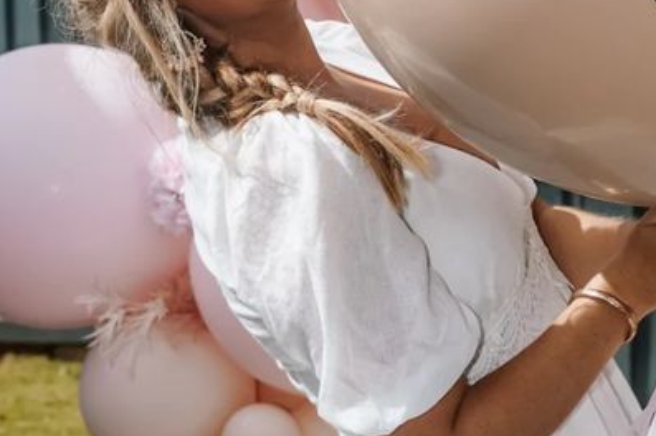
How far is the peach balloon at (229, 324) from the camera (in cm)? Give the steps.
Edge pixels: (190, 249), (297, 396)
Actual size ≈ 24.5 cm
Size in pixels = √((297 − 190)² + (396 − 249)²) = 182 px
Focal length ≈ 1870 px
Depth = focal length × actual size / size in pixels = 1870 × 24.5 / 182 = 251.7 cm
